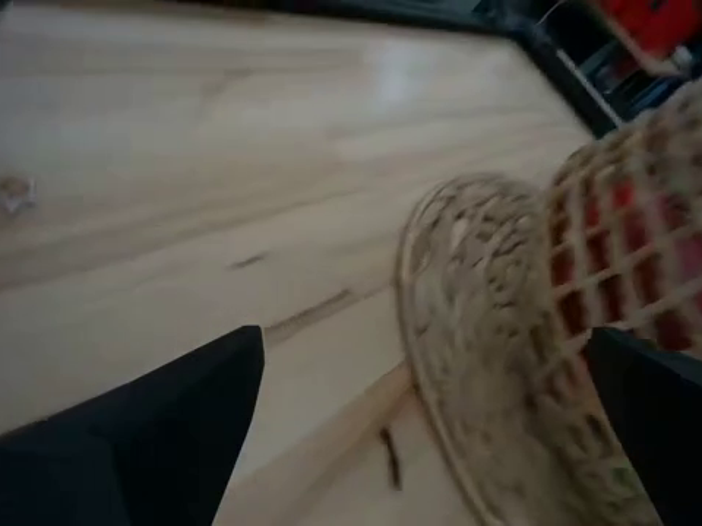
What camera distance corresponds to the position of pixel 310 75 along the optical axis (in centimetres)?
37.8

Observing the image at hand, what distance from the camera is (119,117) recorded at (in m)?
0.258

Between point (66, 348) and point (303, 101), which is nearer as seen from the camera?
point (66, 348)

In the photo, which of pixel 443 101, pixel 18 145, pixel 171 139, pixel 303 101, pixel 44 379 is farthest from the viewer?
pixel 443 101

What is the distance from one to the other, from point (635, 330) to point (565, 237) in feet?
0.224

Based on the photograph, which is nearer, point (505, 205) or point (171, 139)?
point (171, 139)

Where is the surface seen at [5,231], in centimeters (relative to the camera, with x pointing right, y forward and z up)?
(-13.7, 19.9, 1.2)

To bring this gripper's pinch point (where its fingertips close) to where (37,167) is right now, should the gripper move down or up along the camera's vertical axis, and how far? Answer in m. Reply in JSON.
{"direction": "up", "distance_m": 0.063}

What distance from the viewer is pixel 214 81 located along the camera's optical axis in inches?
12.38

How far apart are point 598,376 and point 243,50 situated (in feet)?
1.092

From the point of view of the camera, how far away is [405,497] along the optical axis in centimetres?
22.6

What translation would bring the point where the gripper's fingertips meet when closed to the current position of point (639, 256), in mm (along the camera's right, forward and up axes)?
(112, 95, 23)

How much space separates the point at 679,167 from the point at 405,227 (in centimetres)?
17.7

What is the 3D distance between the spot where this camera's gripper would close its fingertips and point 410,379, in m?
0.166

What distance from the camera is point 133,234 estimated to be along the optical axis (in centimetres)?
22.7

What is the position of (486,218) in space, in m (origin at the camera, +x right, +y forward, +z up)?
(0.111, 0.378, 0.036)

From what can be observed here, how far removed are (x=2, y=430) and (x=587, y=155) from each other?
0.301 metres

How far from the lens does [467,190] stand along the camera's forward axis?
38.9 centimetres

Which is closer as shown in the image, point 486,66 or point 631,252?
point 631,252

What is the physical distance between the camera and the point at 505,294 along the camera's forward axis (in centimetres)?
34.0

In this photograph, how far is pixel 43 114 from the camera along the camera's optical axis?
0.772ft

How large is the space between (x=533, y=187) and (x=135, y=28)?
35.8cm

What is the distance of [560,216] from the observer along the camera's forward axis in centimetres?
26.0

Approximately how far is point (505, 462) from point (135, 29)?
0.337 meters

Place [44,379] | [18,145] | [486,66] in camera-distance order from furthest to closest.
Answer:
[486,66]
[18,145]
[44,379]

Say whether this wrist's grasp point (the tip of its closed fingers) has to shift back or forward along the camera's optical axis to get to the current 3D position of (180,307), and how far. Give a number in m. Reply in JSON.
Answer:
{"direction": "forward", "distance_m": 0.111}

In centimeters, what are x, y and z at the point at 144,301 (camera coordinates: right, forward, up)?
(-8.9, 21.2, -1.7)
